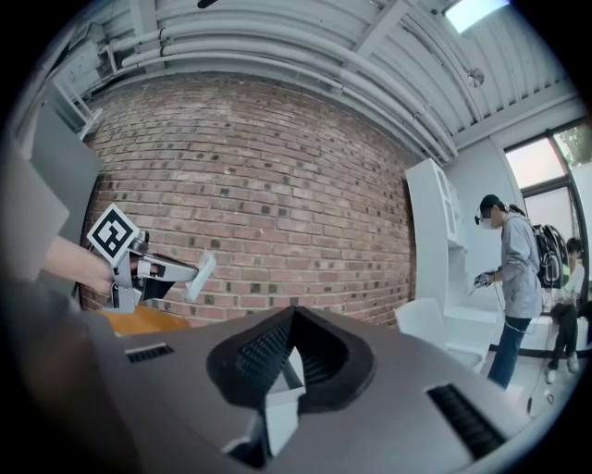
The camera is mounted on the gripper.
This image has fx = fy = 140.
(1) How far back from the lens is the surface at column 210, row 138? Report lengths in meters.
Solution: About 0.563 meters from the camera.
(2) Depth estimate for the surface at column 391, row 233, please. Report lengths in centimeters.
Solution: That's 89.2 centimeters.
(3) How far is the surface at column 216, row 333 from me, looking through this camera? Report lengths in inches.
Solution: About 2.4 inches.
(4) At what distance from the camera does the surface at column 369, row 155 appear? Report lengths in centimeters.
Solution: Approximately 93.5 centimeters.
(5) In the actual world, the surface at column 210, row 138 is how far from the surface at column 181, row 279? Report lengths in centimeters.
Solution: 74.2 centimeters
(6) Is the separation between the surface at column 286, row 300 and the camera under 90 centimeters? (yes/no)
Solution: yes
